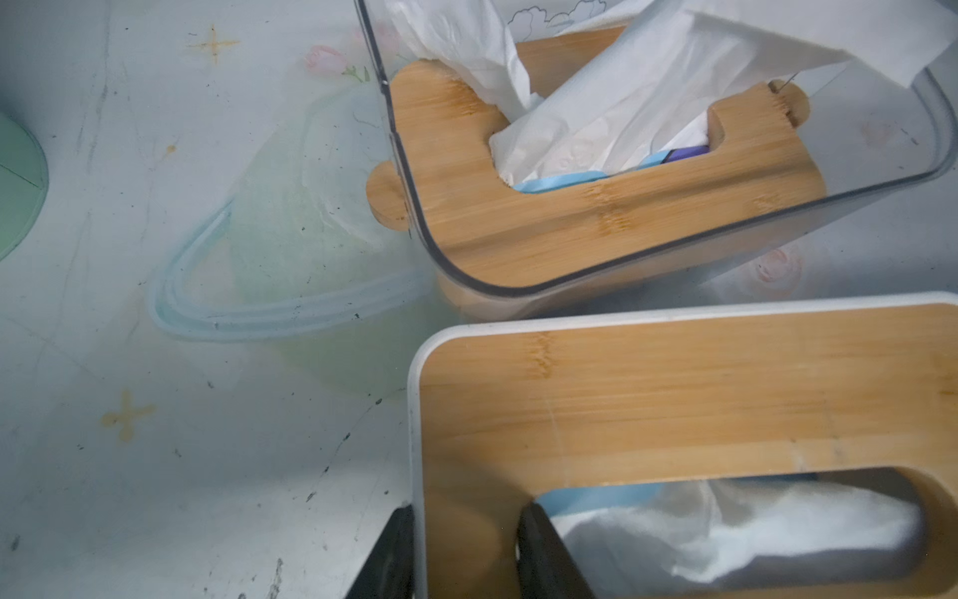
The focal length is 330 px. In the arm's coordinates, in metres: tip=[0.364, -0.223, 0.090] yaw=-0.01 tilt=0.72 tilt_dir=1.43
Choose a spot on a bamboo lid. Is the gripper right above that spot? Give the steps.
Bamboo lid: pixel (674, 394)
Going straight down, the gripper lands at: (468, 511)
Offset right in the picture: about 0.058 m
Offset up in the picture: about 0.031 m
Picture right, in the arm's axes = (cos(yaw), sin(yaw)) = (cos(-0.01), sin(-0.01)) = (1.000, -0.010)
Picture up, in the arm's axes = (-sin(yaw), cos(yaw)) = (0.010, 1.000)
Move = offset right * picture right + offset up * picture up = 0.058 * (1.000, -0.010) + 0.031 * (0.010, 1.000) = (0.058, 0.030) m
New position = tip + move = (0.364, -0.223) + (0.058, 0.030) = (0.422, -0.193) m
Length of the move = sqrt(0.058^2 + 0.030^2) = 0.065 m
Lined up (within 0.02 m)? 0.065 >= 0.02, so no
